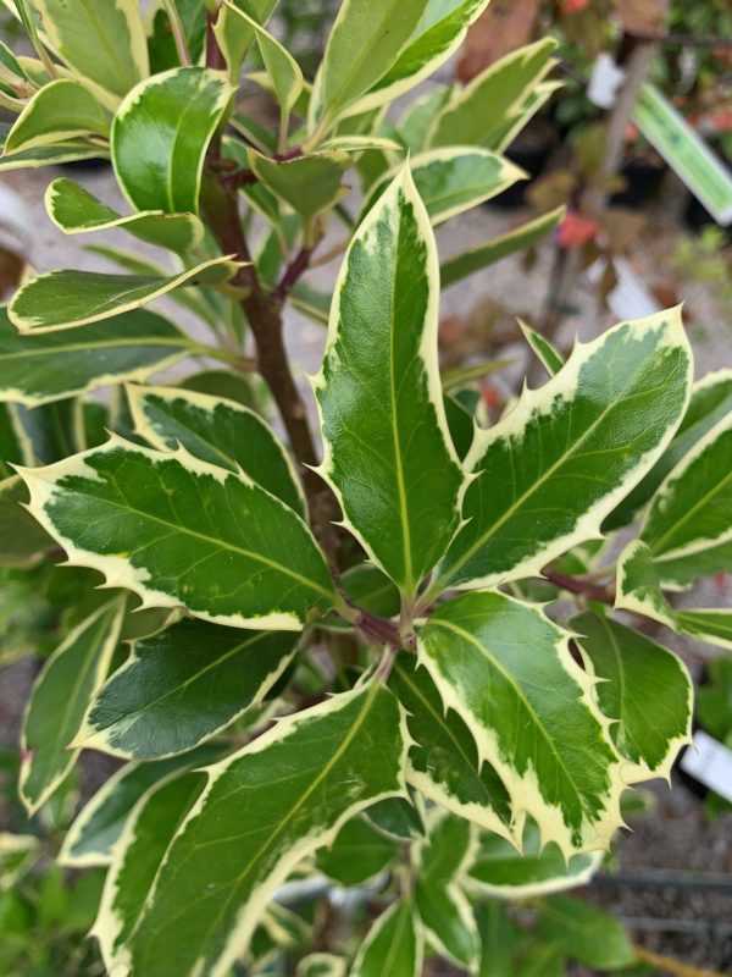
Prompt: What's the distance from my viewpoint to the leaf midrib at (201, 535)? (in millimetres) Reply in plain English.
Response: The estimated depth of the leaf midrib at (201, 535) from the camera is 227 mm.

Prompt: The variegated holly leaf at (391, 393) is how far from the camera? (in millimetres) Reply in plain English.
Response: The variegated holly leaf at (391, 393) lies at roughly 226 mm from the camera.

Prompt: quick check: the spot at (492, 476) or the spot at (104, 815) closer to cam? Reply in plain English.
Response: Of the spot at (492, 476) and the spot at (104, 815), the camera is closer to the spot at (492, 476).

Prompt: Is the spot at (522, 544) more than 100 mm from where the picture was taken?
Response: yes

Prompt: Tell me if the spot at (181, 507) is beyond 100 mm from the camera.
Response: yes

